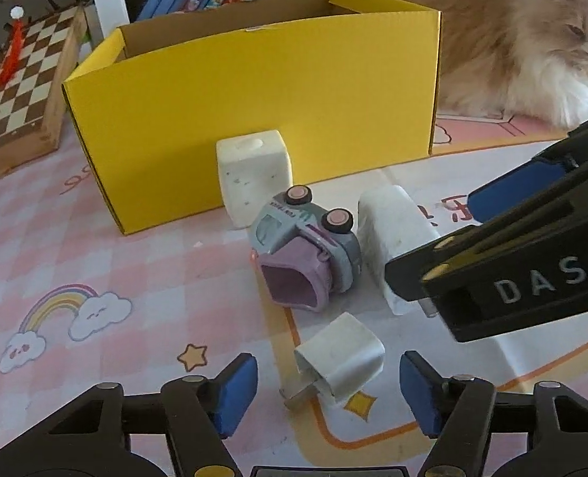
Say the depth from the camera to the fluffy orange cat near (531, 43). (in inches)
Relative to the camera, the fluffy orange cat near (531, 43) sits at a depth of 12.0 inches.
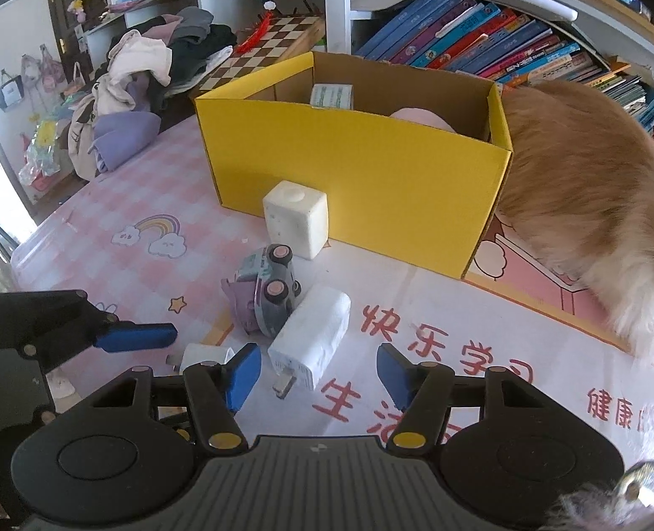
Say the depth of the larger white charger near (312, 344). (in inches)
Relative to the camera, the larger white charger near (312, 344) sits at a depth of 6.2 inches.
